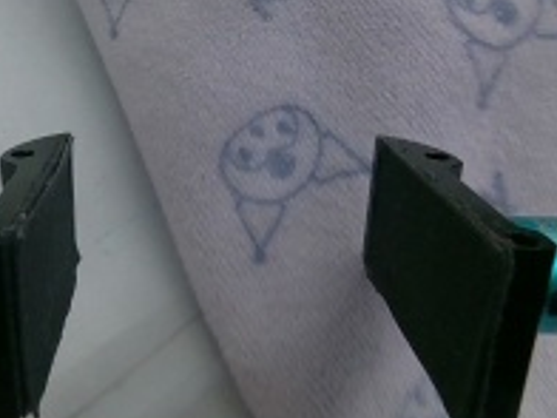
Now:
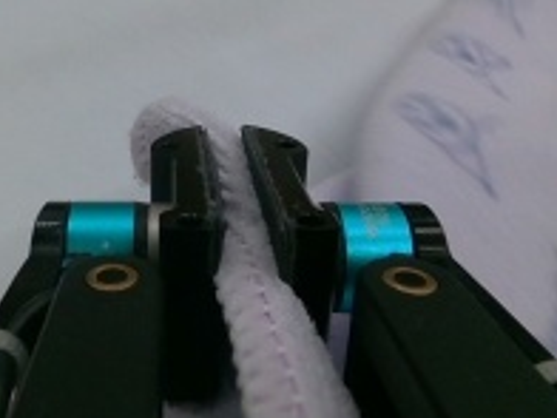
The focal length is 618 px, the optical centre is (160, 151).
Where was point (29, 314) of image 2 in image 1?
on the gripper
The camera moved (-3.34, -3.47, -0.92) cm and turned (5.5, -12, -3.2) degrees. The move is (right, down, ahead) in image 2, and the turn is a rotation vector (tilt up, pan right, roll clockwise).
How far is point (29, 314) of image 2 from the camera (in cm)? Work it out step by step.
Same point in image 1: it moves with the camera, so can't triangulate
Depth by eye ~ 7.5 cm
